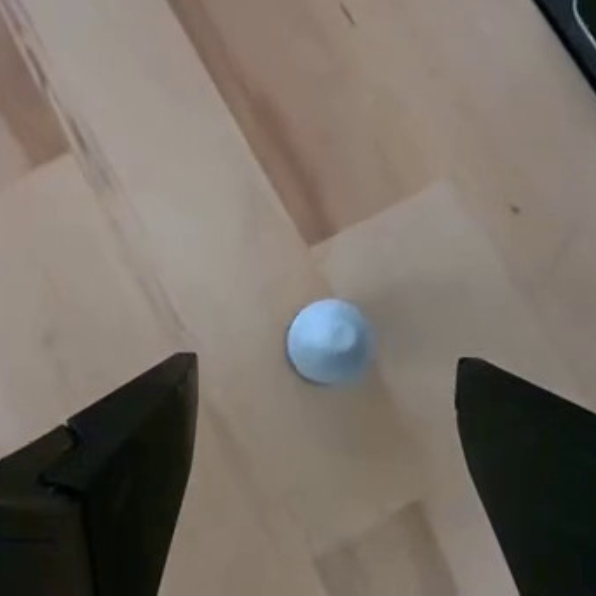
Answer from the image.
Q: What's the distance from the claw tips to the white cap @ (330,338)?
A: roughly 0.5 in
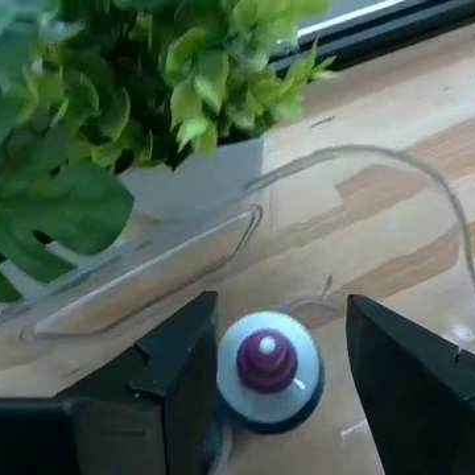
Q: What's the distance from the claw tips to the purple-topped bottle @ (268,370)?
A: roughly 0.6 in
